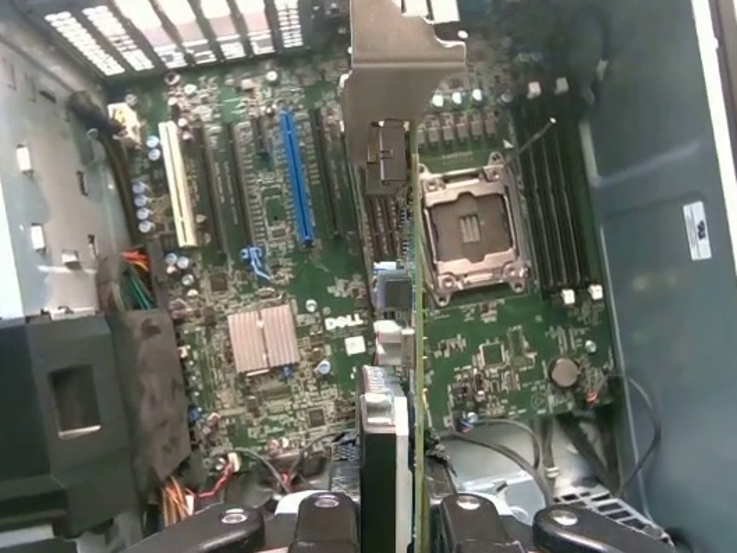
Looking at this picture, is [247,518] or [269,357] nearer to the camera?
[247,518]

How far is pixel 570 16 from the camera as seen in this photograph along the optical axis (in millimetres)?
384

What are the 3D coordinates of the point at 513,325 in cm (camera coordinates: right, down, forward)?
(10.5, 3.5, 39.7)

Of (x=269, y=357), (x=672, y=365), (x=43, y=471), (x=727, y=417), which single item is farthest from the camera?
(x=269, y=357)

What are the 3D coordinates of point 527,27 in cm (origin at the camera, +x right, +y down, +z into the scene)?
(11.5, -18.1, 40.3)

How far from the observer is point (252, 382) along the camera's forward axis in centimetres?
38.5

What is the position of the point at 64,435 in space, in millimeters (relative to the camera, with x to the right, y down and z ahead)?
(-139, 73, 245)

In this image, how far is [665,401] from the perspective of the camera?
34.9cm

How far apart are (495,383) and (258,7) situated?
0.29m

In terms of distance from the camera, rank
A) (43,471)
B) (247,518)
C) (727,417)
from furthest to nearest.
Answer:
(727,417) → (43,471) → (247,518)

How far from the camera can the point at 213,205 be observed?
1.250 ft

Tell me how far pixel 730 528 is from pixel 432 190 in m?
0.27

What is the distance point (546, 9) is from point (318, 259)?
24.8 centimetres

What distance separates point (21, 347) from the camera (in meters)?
0.23

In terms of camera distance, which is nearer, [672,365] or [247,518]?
[247,518]

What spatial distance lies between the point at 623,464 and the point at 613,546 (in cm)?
36.8

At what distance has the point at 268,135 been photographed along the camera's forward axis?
0.39 metres

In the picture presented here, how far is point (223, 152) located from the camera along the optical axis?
0.39m

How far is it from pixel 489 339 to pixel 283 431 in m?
0.16

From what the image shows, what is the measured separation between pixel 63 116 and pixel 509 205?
292mm

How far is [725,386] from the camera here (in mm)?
287

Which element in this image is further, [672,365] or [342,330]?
[342,330]

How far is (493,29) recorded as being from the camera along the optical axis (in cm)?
40.2
